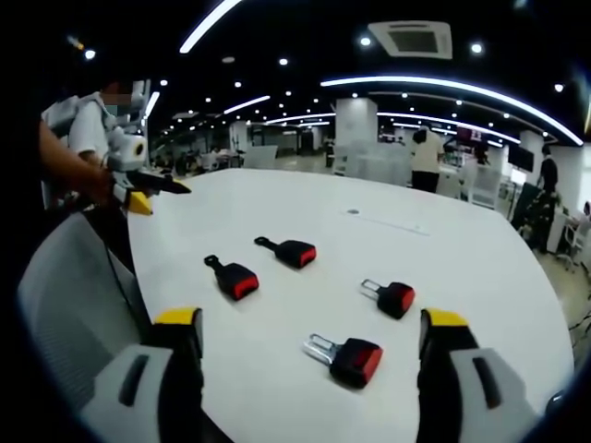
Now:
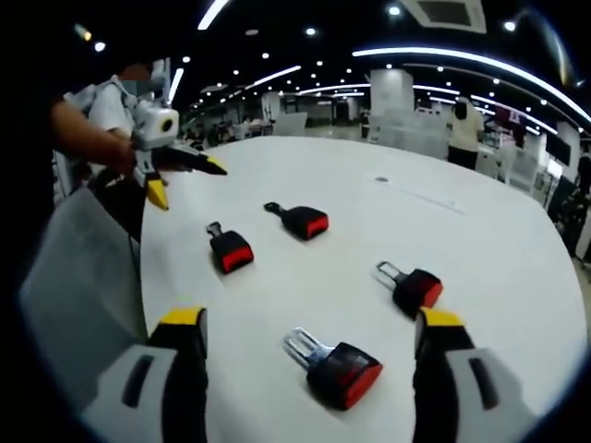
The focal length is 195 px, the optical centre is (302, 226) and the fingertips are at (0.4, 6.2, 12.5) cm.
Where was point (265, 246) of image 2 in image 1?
[264, 275]
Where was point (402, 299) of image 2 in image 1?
[385, 306]
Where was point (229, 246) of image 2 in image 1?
[236, 277]
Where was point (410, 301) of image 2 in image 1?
[392, 305]
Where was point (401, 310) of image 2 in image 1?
[386, 314]
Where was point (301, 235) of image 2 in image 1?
[294, 264]
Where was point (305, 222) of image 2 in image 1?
[298, 254]
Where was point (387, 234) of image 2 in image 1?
[364, 259]
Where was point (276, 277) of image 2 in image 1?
[281, 299]
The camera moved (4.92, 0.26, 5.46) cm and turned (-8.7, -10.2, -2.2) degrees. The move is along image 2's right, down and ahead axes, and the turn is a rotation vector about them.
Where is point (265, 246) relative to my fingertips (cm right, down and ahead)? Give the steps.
In image 1: (264, 275)
Lens distortion: small
With the camera's turn undone = (264, 275) rotated by (8.7, 10.2, 2.2) degrees = (299, 243)
Parallax in x = 299 - 265 = 34 px
Pixels from centre = 299 - 302 = -3 px
Depth = (focal length * move right - pixels from centre * move ahead) / parallax = (195 * 4.92 - (-3) * 5.46) / 34 = (959.4 - (-16.38)) / 34 = 975.78 / 34 = 28.7 cm
Right of the camera: about -5.6 cm
Down from the camera: about 3.1 cm
From the fingertips = (right, down, depth) - fingertips = (-5.6, 3.1, 28.7) - (0.4, 6.2, 12.5) = (-6.0, -3.1, 16.2) cm
Would closing now pinch that exact spot? no
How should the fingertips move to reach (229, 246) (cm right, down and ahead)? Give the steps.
In image 1: (236, 277)
Lens distortion: small
With the camera's turn undone = (236, 277) rotated by (8.7, 10.2, 2.2) degrees = (273, 243)
Parallax in x = 273 - 229 = 44 px
Pixels from centre = 273 - 302 = -29 px
Depth = (focal length * move right - pixels from centre * move ahead) / parallax = (195 * 4.92 - (-29) * 5.46) / 44 = (959.4 - (-158.34)) / 44 = 1117.74 / 44 = 25.4 cm
Right of the camera: about -10.1 cm
Down from the camera: about 2.8 cm
From the fingertips = (right, down, depth) - fingertips = (-10.1, 2.8, 25.4) - (0.4, 6.2, 12.5) = (-10.5, -3.4, 12.9) cm
Would closing now pinch that exact spot? no
